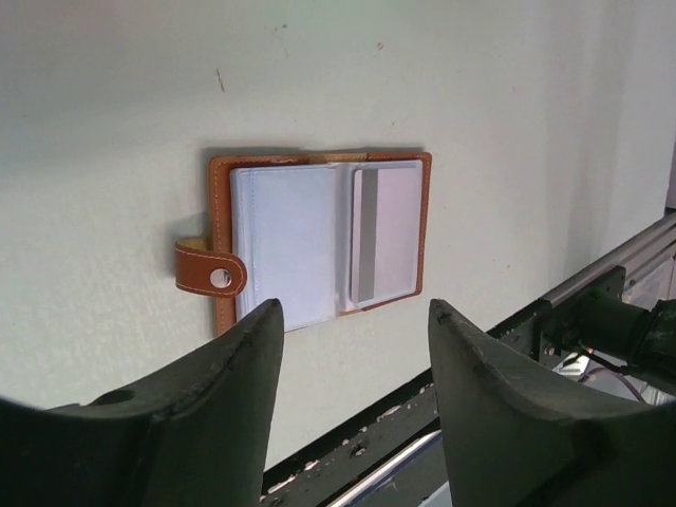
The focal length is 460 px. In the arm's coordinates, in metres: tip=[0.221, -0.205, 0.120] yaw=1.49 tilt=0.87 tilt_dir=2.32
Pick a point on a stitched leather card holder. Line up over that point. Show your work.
Stitched leather card holder: pixel (300, 237)
Where the gripper would land: (220, 244)
Offset right in the picture: about 0.048 m
Offset up in the picture: about -0.004 m
Picture right, in the arm's axes = (cos(yaw), sin(yaw)) = (cos(1.49), sin(1.49)) = (0.081, 0.997)
Picture up, in the arm's axes = (-sin(yaw), cos(yaw)) = (-0.997, 0.081)
Move = offset right * picture right + offset up * picture up = 0.048 * (0.081, 0.997) + (-0.004) * (-0.997, 0.081) = (0.008, 0.048) m
Goal = tip + move = (0.221, -0.205) + (0.008, 0.048) = (0.229, -0.157) m
Distance to move = sqrt(0.008^2 + 0.048^2) = 0.049 m
Lined up to begin with (within 0.02 m)? 0.049 >= 0.02, so no
